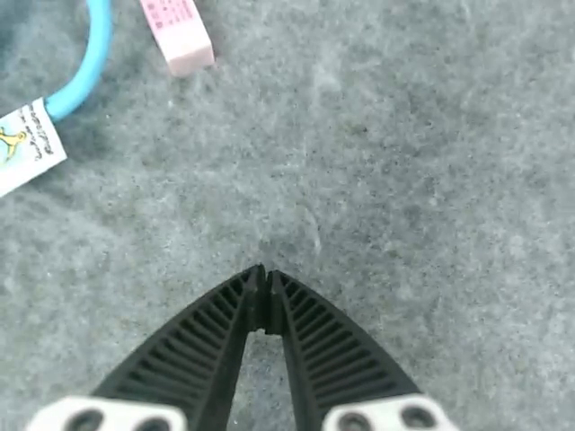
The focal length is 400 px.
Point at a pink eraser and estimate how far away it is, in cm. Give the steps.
Pixel: (176, 31)
Edges: (156, 41), (202, 21)
Apparent size = sqrt((202 - 156)^2 + (41 - 21)^2) = 50 px
Physical size ≈ 1.6 cm
Depth = focal length * physical size / apparent size = 400 * 1.6 / 50 = 12.8 cm
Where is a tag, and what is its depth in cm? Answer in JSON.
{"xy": [26, 144], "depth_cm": 12.2}
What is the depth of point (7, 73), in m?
0.136
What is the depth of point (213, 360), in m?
0.090
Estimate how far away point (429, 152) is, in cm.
14.5
